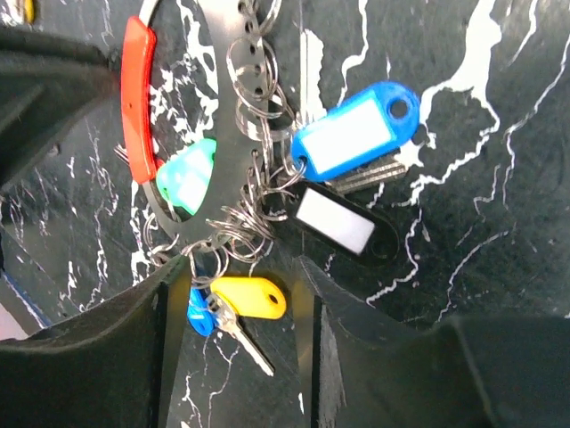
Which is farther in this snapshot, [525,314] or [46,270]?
[46,270]

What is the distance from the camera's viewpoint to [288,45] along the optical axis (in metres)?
0.145

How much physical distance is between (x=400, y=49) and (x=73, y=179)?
0.228 metres

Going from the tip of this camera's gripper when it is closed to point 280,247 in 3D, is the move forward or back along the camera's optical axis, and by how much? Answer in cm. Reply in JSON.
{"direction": "forward", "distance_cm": 2.7}

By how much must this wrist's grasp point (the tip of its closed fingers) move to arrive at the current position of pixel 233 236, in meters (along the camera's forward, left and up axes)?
(0.033, 0.006, 0.008)

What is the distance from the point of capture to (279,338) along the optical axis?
19.3 cm

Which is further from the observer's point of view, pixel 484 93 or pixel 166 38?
pixel 166 38

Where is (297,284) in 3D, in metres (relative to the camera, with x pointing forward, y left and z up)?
(0.141, -0.004, -0.026)

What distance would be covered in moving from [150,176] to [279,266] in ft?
0.279

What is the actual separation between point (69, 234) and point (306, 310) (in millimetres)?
245

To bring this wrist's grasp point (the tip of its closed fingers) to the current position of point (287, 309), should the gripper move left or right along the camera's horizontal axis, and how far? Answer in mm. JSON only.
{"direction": "right", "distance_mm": 19}

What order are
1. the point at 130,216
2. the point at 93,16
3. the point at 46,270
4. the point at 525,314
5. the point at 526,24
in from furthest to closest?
the point at 46,270, the point at 130,216, the point at 93,16, the point at 525,314, the point at 526,24

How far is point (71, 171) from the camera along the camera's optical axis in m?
0.257

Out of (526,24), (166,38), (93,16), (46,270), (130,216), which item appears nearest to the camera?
(526,24)

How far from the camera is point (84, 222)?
0.877 feet

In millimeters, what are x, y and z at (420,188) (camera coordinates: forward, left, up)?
(134, -46, 9)

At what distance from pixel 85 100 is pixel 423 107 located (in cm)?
15.5

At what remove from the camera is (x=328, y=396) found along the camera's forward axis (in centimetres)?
8.4

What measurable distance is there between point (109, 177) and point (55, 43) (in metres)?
0.080

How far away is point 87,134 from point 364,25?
183 millimetres

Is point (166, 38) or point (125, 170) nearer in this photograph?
point (166, 38)

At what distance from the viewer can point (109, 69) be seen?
8.01 inches

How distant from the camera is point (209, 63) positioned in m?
0.167

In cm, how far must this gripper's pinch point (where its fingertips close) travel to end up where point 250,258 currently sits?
3.9

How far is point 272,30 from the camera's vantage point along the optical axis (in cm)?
14.6

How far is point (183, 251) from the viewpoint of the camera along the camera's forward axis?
8.29 inches

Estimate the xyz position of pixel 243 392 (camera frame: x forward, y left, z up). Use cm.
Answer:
(22.2, 2.4, -10.4)
